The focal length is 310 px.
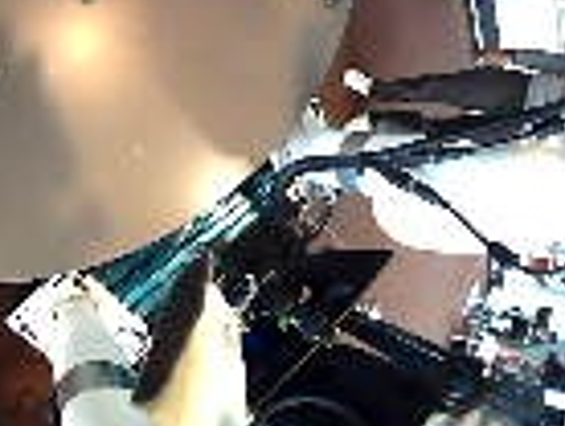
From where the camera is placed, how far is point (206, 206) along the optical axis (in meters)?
0.388

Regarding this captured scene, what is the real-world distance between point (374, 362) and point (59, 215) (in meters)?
0.821

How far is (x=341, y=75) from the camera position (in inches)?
57.76

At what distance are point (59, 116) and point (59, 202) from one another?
0.085 m

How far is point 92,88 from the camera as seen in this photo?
0.871 feet

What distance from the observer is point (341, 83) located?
1.485m

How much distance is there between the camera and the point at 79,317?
354mm

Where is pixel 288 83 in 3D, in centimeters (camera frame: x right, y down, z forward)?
(0.6, -17.8, 40.5)

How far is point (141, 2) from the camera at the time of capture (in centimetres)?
26.0

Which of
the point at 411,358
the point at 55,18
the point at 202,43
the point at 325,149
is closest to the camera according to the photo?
the point at 55,18

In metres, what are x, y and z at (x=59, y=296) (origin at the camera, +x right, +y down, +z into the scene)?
(-0.286, 0.120, 0.354)

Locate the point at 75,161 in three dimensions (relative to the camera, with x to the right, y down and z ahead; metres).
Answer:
(-0.209, -0.042, 0.280)

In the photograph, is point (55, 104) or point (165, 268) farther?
point (165, 268)

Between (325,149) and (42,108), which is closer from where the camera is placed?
(42,108)

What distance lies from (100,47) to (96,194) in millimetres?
150

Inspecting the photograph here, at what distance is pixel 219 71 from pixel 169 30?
7.6cm

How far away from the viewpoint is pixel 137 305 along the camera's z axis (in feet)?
1.452

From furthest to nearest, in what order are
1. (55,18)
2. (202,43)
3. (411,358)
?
(411,358) > (202,43) > (55,18)

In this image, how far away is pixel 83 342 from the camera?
0.321m

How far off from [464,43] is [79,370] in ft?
10.700

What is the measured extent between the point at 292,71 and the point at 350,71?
126.1cm

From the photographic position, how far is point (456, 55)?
2218mm

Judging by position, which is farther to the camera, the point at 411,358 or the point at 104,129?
the point at 411,358
